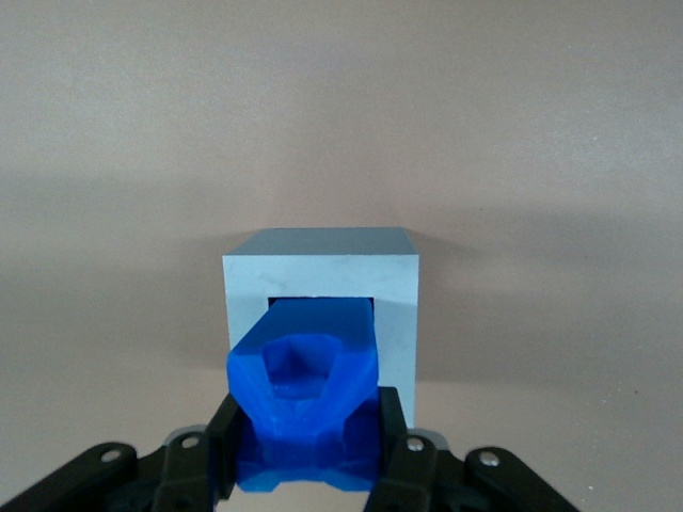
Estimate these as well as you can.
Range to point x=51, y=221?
Approximately 26.7 cm
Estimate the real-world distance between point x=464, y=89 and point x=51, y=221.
Approximately 27.6 cm
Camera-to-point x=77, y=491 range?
Approximately 8.8 cm
